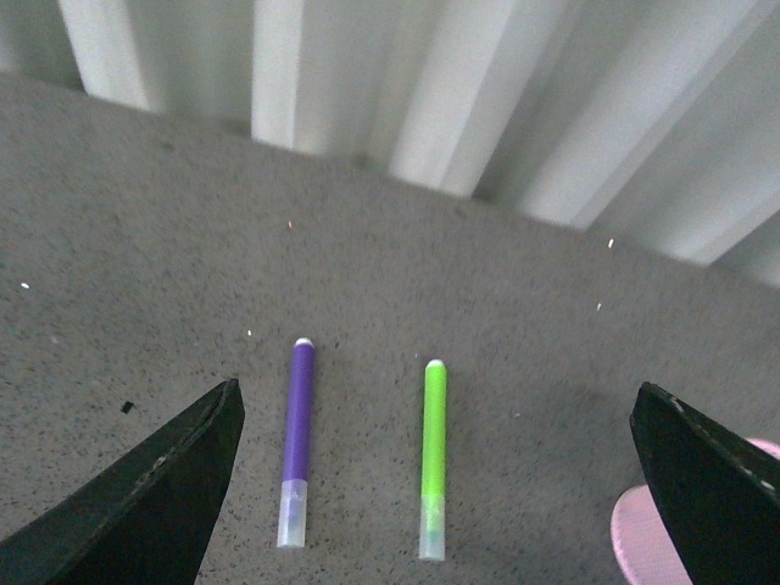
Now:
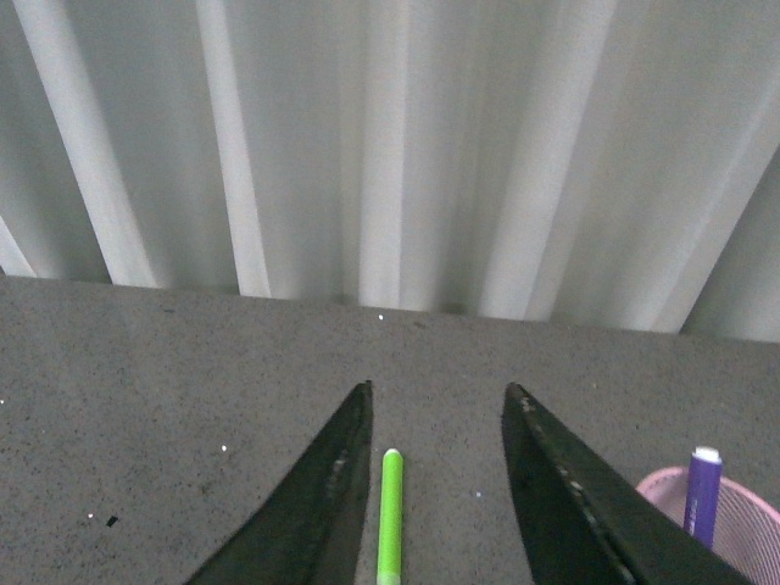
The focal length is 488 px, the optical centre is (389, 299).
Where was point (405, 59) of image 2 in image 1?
out of view
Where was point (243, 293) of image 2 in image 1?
[256, 135]
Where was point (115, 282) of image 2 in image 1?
[90, 91]
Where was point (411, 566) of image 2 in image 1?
[453, 486]
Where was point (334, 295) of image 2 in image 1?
[357, 154]
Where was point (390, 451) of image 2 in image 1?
[434, 360]
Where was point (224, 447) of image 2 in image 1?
[250, 333]
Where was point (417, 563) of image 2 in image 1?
[458, 484]
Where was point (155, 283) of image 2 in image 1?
[145, 102]
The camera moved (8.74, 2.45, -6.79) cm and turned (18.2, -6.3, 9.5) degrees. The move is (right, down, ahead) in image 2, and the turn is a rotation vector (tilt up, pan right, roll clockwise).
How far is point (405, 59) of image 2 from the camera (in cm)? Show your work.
Match in image 1: out of view, so can't triangulate
Depth: about 40.4 cm
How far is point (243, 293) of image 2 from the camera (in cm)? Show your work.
Match in image 1: (256, 135)
Lens distortion: small
Corrected for the turn = (256, 135) rotated by (-18.2, 6.3, -9.5) degrees = (306, 315)
Disparity in x = 306 - 243 = 63 px
Pixels from centre = 306 - 389 = -83 px
Depth = (focal length * move right - pixels from centre * move ahead) / disparity = (488 * 8.74 - (-83) * (-6.79)) / 63 = (4265.12 - 563.57) / 63 = 3701.55 / 63 = 58.8 cm
